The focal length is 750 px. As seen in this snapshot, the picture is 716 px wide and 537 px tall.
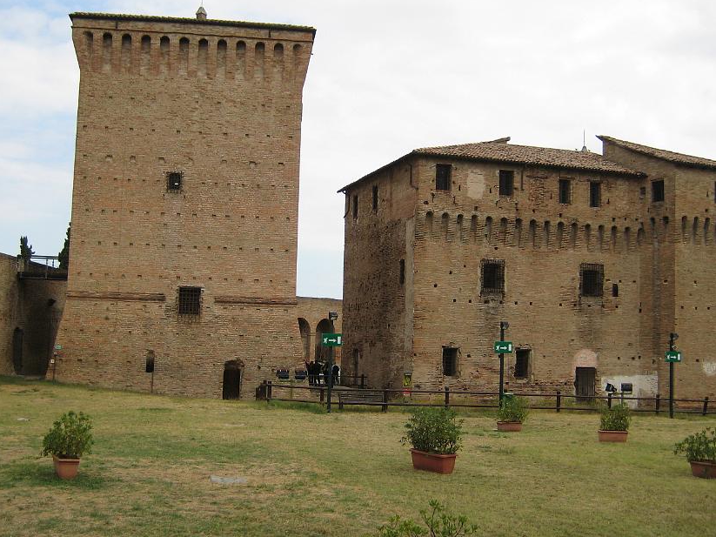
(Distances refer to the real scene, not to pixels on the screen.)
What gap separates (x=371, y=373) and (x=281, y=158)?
414 inches

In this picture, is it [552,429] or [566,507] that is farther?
[552,429]

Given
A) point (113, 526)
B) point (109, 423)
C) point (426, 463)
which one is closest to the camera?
point (113, 526)

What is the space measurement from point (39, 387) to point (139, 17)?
42.7 ft

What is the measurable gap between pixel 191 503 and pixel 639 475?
24.9ft

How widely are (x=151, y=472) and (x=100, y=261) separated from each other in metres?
15.6

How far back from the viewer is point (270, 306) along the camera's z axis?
85.6 ft

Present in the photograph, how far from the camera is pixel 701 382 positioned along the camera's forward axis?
30.8 m

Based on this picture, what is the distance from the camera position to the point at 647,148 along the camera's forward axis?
33911 mm

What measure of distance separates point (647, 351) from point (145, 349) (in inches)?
793

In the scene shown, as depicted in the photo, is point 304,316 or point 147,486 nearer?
point 147,486

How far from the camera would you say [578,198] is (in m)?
31.1

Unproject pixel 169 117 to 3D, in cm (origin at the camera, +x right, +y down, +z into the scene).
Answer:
(-664, -533, 2651)

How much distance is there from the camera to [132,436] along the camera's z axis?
1497 cm

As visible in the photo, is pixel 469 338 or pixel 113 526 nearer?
pixel 113 526

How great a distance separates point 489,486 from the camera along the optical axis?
11472mm

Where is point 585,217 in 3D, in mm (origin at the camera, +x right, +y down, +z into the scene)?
(9375, -2119, 31037)

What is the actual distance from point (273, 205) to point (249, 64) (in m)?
5.15

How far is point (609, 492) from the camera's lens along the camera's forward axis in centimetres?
1128

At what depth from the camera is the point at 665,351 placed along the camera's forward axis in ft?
100

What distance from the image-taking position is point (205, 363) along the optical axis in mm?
25478

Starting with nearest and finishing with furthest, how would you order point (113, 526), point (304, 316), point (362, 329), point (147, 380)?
point (113, 526) < point (147, 380) < point (362, 329) < point (304, 316)

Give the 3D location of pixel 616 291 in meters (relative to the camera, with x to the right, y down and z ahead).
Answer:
(10.81, 0.98, 31.46)
